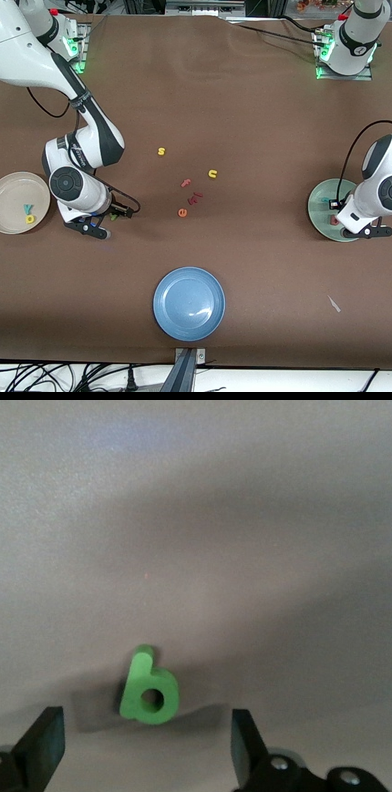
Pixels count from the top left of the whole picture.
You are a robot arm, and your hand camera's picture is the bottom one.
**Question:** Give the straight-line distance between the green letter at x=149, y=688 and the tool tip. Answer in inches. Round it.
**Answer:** Around 1in

